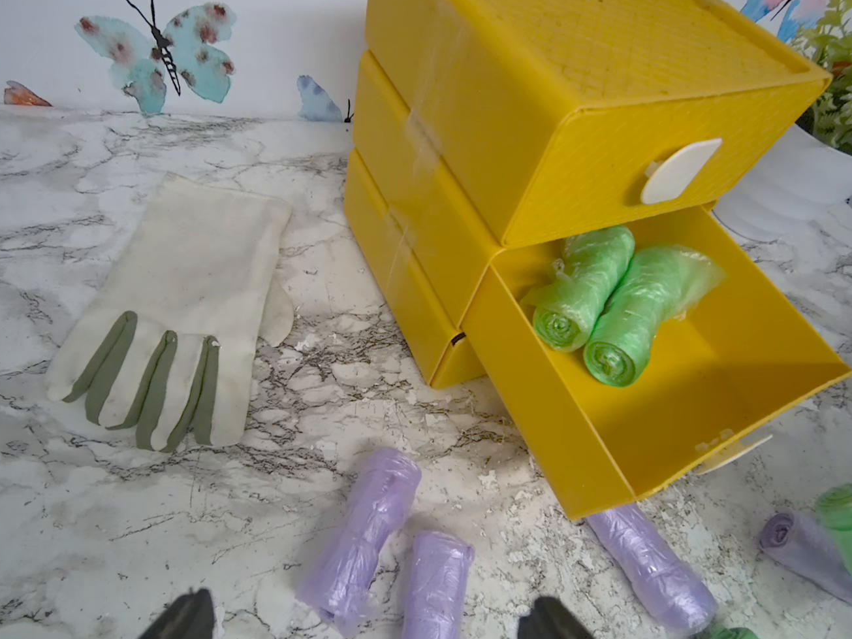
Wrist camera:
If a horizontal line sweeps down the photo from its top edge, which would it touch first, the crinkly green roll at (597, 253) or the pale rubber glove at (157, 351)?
the crinkly green roll
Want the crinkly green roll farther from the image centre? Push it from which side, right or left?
left
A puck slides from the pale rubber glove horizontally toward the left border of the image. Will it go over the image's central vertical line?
no
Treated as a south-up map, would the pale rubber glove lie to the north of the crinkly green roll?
yes
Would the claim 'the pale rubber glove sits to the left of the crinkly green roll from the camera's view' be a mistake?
no
